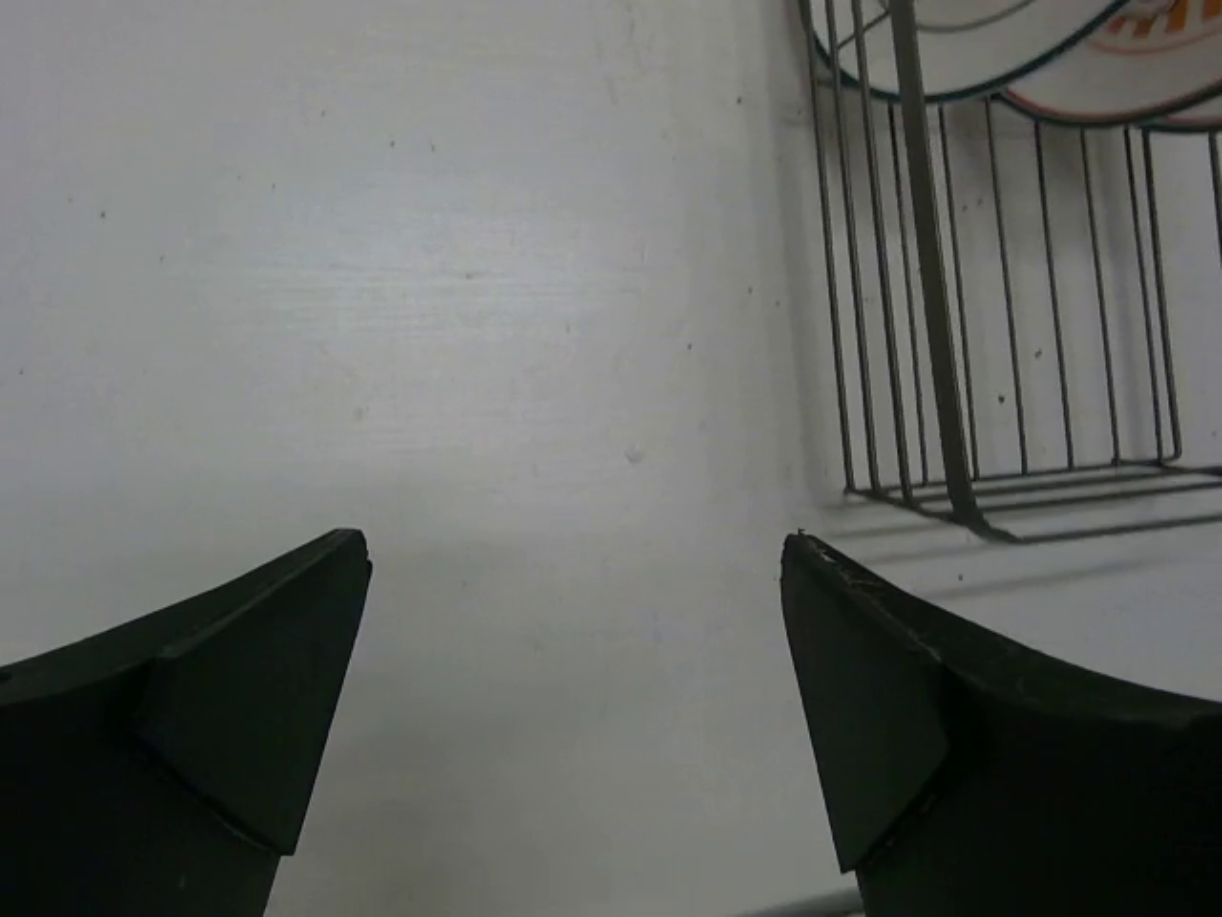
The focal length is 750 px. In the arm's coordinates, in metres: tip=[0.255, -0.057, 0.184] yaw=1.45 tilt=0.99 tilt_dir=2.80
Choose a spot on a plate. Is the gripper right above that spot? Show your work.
Plate: at (978, 42)
Going straight down, the gripper lands at: (460, 535)
Gap right in the image ~ 0.198 m
Gap up in the image ~ 0.202 m
Image right, in the arm's axes = (cos(yaw), sin(yaw)) = (cos(1.45), sin(1.45)) = (0.121, 0.993)
Image up, in the arm's axes = (-sin(yaw), cos(yaw)) = (-0.993, 0.121)
Move = gap right * image right + gap up * image up = 0.198 * (0.121, 0.993) + 0.202 * (-0.993, 0.121) = (-0.177, 0.221) m
Goal = tip + move = (0.255, -0.057) + (-0.177, 0.221) = (0.078, 0.164) m
Distance to move = sqrt((-0.177)**2 + 0.221**2) = 0.283 m
Lined up (within 0.02 m)? 0.283 >= 0.02, so no
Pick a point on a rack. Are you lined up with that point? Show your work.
Rack: at (999, 310)
Going straight down, the gripper lands at: (460, 535)
Gap right in the image ~ 0.282 m
Gap up in the image ~ 0.118 m
Image right, in the arm's axes = (cos(yaw), sin(yaw)) = (cos(1.45), sin(1.45)) = (0.121, 0.993)
Image up, in the arm's axes = (-sin(yaw), cos(yaw)) = (-0.993, 0.121)
Move = gap right * image right + gap up * image up = 0.282 * (0.121, 0.993) + 0.118 * (-0.993, 0.121) = (-0.083, 0.294) m
Goal = tip + move = (0.255, -0.057) + (-0.083, 0.294) = (0.172, 0.237) m
Distance to move = sqrt((-0.083)**2 + 0.294**2) = 0.305 m
Lined up (within 0.02 m)? 0.305 >= 0.02, so no
